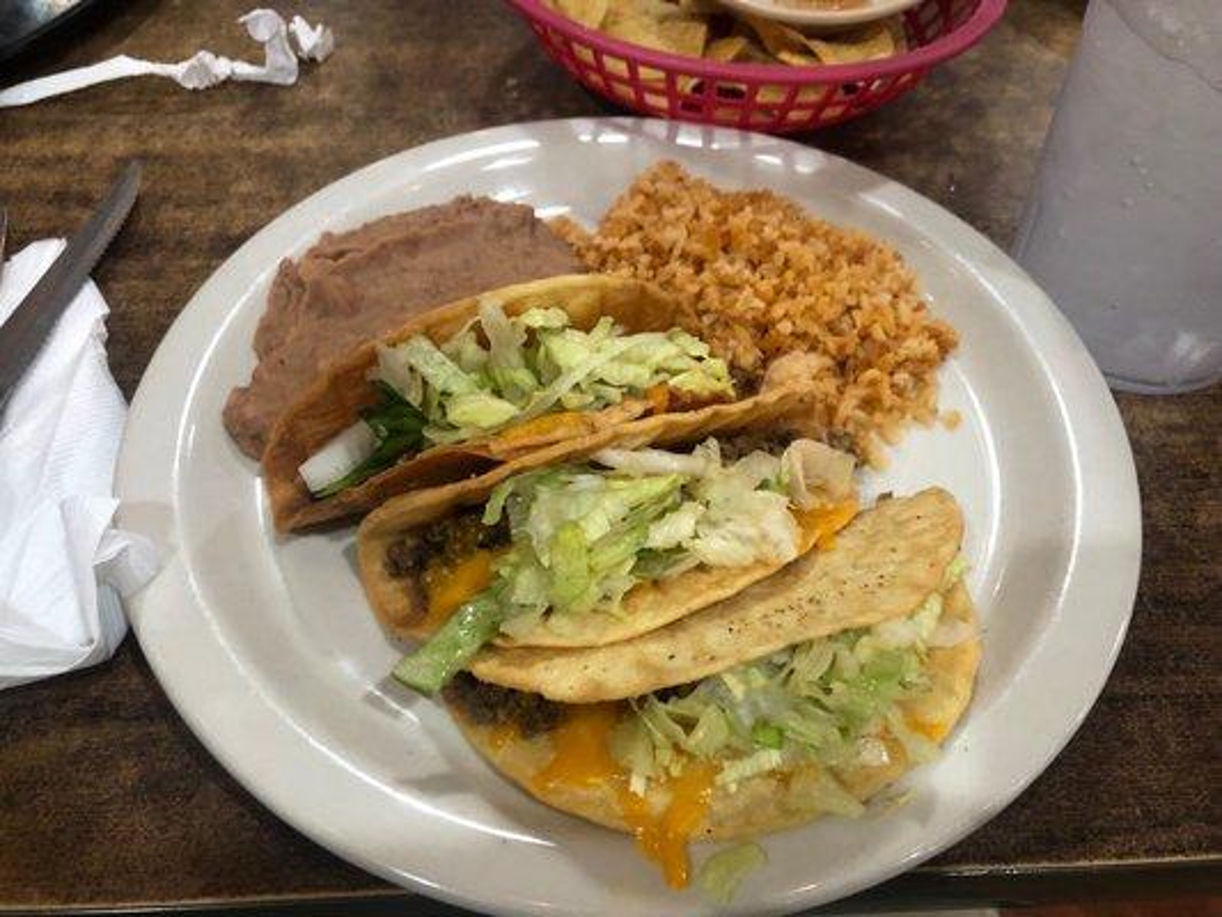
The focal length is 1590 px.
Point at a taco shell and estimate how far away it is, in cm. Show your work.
Position in the image: (471, 455)
Edge pixels: (264, 473), (792, 386)
Apparent size = √((792 − 264)² + (473 − 386)²) = 535 px
Actual size ≈ 13.9 cm
Depth = focal length × actual size ÷ apparent size = 1590 × 13.9 ÷ 535 = 41.3 cm
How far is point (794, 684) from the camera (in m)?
0.380
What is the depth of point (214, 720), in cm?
37.1
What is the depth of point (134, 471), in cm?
41.5
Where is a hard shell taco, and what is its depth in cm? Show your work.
Position in the image: (498, 395)
Edge pixels: (264, 455), (801, 358)
Apparent size = √((801 − 264)² + (455 − 358)²) = 546 px
Actual size ≈ 14.3 cm
Depth = focal length × actual size ÷ apparent size = 1590 × 14.3 ÷ 546 = 41.6 cm
